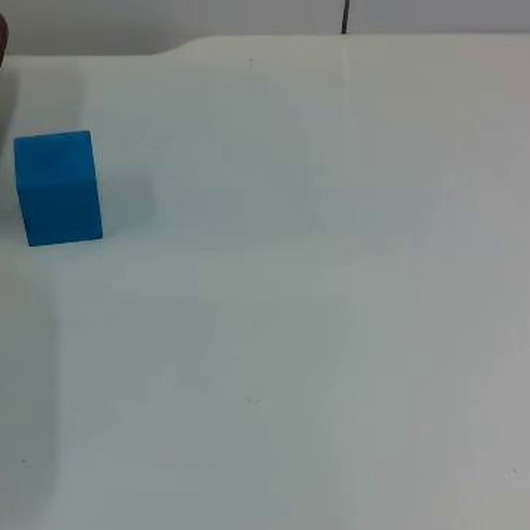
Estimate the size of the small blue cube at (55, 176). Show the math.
Real size ≈ 6.5 cm
Opposite edges: (51, 135), (63, 240)
Size in the image = √((63 - 51)² + (240 - 135)²) = 106 px
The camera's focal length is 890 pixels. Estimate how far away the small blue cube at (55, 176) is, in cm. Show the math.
Depth = focal length · real size / size in the image = 890 · 6.5 / 106 = 54.6 cm
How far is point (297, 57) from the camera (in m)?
0.70
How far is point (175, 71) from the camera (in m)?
0.69
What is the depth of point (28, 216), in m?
0.56
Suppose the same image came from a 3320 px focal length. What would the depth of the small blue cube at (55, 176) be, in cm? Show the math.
Depth = focal length · real size / size in the image = 3320 · 6.5 / 106 = 203.6 cm
